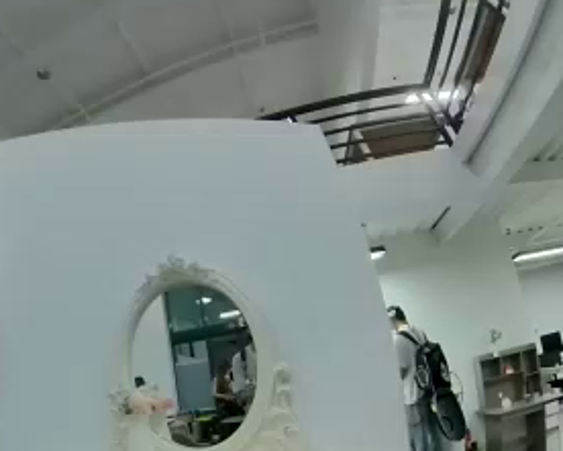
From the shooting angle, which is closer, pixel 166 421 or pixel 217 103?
pixel 166 421

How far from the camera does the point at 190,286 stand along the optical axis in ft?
3.496

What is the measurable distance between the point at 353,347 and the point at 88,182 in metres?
1.288

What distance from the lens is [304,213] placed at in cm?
117.5

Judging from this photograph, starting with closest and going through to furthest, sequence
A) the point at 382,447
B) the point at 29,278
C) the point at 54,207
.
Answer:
the point at 382,447
the point at 29,278
the point at 54,207

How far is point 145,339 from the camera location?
97.4 centimetres

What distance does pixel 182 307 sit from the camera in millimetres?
1048

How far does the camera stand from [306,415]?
86.6 cm

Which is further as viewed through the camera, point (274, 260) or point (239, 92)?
point (239, 92)

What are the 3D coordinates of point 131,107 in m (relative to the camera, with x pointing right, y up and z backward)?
(-2.072, 1.939, -4.511)

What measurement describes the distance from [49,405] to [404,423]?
4.263ft

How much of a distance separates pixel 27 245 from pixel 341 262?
4.493 feet

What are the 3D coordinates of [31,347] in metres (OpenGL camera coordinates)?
(-1.017, -0.462, -0.922)

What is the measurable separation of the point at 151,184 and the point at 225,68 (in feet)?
13.733

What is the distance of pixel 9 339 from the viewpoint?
3.064ft

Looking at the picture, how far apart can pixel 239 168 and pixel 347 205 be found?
415 millimetres

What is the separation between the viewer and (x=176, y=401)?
92.6cm

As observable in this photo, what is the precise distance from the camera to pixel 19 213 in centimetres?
124.9

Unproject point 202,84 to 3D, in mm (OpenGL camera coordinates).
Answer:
(-1022, 2174, -4803)

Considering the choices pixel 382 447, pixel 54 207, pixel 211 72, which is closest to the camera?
pixel 382 447

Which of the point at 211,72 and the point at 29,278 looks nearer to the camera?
the point at 29,278

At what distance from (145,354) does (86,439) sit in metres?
0.418

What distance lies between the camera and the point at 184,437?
0.856 metres
